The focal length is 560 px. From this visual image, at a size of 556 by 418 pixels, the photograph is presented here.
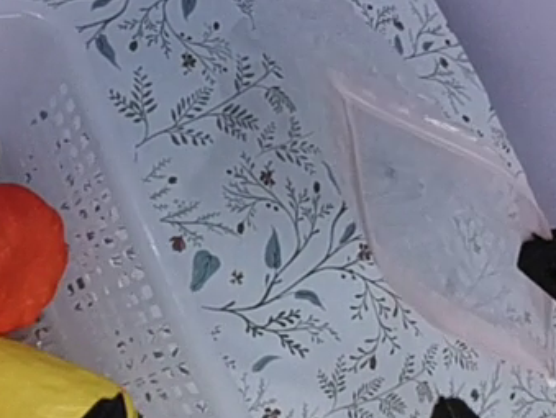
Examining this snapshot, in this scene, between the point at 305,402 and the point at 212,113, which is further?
the point at 212,113

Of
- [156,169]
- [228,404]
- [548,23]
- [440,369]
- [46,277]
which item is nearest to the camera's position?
[228,404]

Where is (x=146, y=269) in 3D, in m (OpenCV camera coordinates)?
(-0.062, 0.030, 0.262)

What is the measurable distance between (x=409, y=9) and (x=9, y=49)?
0.50 m

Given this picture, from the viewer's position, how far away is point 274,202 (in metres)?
0.44

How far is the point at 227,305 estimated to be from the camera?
386 mm

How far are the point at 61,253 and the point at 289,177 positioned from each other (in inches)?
8.44

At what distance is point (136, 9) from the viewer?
1.394 feet

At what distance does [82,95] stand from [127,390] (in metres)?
0.16

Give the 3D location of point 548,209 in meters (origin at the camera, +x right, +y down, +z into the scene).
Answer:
(0.361, 0.007, 0.689)

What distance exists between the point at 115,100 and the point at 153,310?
0.613ft

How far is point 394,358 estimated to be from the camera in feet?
1.47

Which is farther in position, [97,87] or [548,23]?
[548,23]

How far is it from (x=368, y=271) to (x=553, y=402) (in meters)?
0.29

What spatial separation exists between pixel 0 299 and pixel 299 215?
250 millimetres

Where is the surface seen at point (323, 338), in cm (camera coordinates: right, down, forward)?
(3.5, 9.9, 41.9)

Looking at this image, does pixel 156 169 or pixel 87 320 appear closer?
pixel 87 320

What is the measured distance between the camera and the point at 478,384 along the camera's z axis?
1.600 feet

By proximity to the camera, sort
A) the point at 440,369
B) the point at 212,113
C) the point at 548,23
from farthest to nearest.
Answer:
the point at 548,23 > the point at 440,369 > the point at 212,113

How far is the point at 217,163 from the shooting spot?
0.42m

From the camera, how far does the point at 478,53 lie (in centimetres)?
70.6

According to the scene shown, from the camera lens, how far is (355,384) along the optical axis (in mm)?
420

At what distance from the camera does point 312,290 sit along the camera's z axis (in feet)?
1.40
